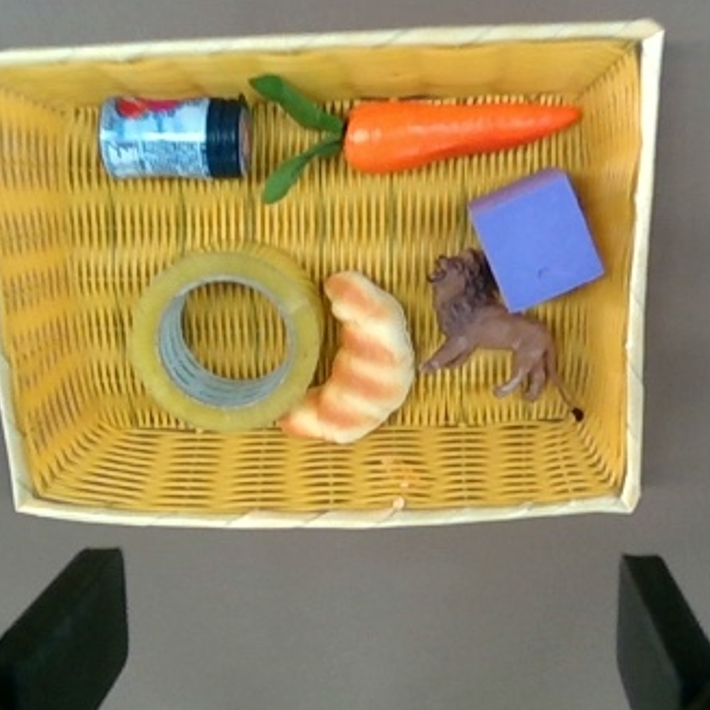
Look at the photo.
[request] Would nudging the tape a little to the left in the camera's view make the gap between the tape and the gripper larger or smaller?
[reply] larger
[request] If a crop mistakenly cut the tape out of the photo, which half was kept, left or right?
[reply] right
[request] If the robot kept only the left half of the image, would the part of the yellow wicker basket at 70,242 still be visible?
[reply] yes
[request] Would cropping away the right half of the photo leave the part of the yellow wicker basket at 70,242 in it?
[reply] yes
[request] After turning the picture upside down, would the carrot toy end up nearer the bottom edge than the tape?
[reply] yes
